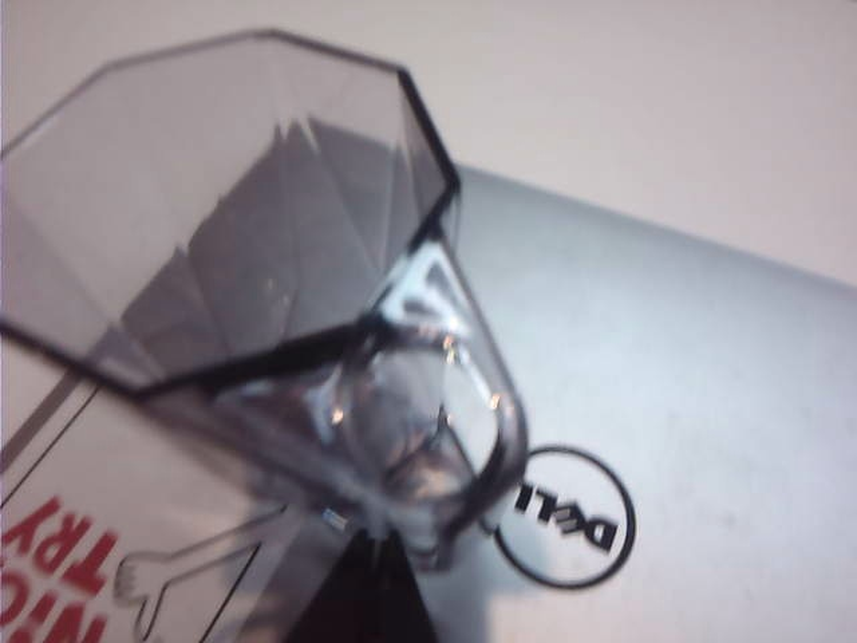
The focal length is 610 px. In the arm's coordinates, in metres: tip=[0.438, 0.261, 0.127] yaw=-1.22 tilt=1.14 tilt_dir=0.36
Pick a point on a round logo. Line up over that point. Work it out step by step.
Round logo: pixel (567, 532)
Going straight down, the gripper lands at: (409, 626)
Gap right in the image ≈ 0.043 m
Gap up in the image ≈ 0.024 m
Image right, in the arm's axes = (cos(yaw), sin(yaw)) = (cos(-1.22), sin(-1.22)) = (0.344, -0.939)
Image up, in the arm's axes = (-sin(yaw), cos(yaw)) = (0.939, 0.344)
Move = gap right × image right + gap up × image up = 0.043 × (0.344, -0.939) + 0.024 × (0.939, 0.344) = (0.037, -0.032) m
Target = tip + move = (0.438, 0.261) + (0.037, -0.032) = (0.475, 0.229) m
Distance to move = √(0.037² + (-0.032)²) = 0.049 m
Lined up before moving (within 0.02 m)? 0.049 ≥ 0.02, so no
